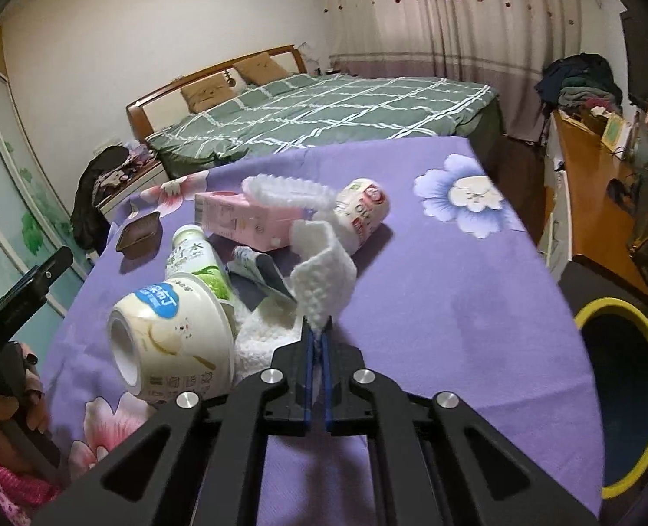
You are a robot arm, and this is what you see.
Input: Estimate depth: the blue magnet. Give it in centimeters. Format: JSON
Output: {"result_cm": null}
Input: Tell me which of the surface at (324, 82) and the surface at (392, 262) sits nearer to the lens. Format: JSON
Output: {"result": "surface at (392, 262)"}
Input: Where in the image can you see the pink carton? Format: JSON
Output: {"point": [248, 220]}
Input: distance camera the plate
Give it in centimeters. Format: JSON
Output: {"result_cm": null}
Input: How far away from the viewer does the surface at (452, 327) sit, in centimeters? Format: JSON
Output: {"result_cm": 17.1}
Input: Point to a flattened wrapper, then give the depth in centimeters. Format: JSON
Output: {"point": [257, 269], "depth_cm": 16.7}
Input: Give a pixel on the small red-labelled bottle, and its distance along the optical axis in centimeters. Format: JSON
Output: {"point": [361, 213], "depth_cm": 21.7}
